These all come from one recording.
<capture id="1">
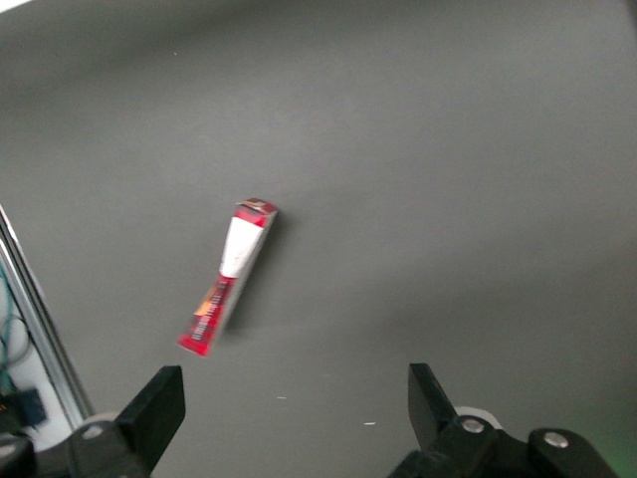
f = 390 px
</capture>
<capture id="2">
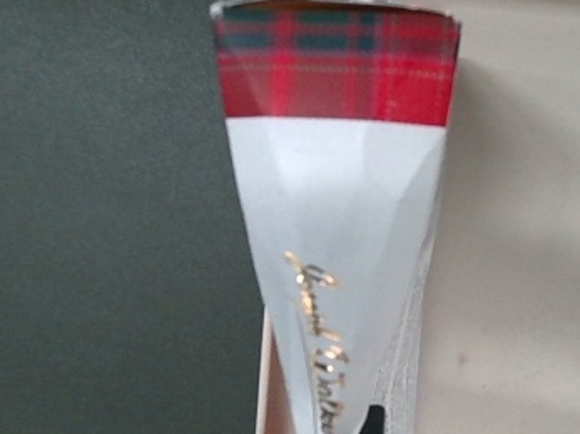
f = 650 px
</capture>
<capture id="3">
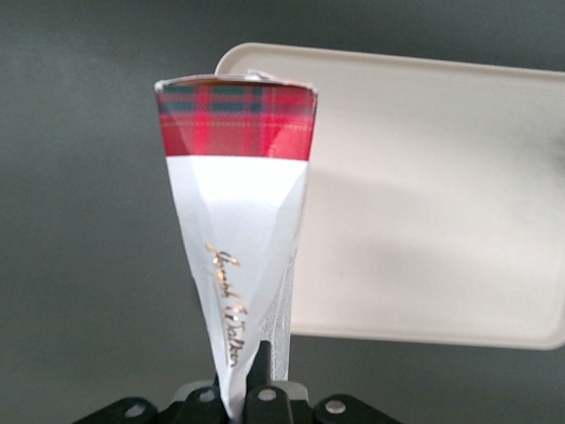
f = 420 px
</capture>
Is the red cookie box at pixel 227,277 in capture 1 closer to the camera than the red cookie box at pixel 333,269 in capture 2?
no

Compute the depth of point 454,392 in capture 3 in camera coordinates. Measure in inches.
17

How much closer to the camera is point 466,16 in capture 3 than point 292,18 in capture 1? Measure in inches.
6

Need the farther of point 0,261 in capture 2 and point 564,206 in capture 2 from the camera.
point 0,261 in capture 2

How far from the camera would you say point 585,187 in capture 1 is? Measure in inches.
22

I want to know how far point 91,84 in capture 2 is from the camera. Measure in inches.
9

